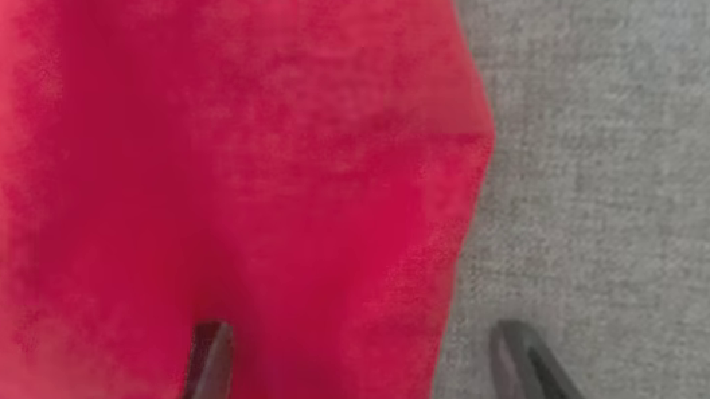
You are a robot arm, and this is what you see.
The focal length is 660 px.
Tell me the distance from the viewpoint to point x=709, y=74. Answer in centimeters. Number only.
8.9
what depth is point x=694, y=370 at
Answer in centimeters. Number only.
8.7
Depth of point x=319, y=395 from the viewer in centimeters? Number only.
9.6
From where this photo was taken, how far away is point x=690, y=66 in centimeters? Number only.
9.0
